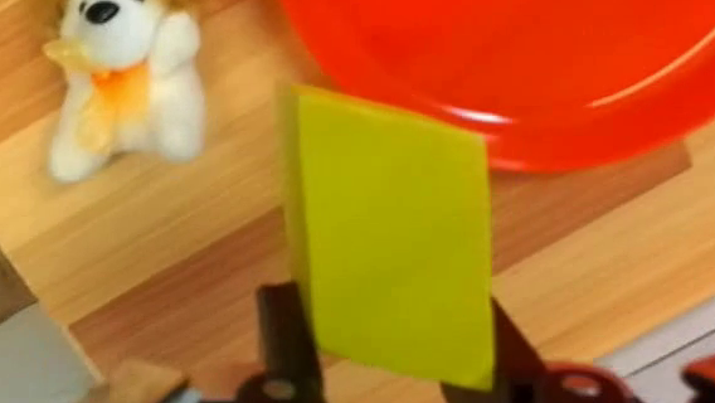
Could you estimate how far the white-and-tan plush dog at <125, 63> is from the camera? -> Depth: 223 millimeters.
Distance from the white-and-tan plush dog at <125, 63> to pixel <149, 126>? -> 17 millimeters
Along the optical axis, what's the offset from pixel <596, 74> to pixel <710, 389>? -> Estimated -155 millimeters.
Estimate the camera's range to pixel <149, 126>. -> About 229 millimeters.
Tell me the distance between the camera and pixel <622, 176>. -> Somewhere near 306 millimeters.
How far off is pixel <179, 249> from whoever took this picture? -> About 276 millimeters.
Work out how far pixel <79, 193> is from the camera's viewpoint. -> 263 millimeters from the camera.
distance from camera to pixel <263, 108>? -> Looks like 269 millimeters.
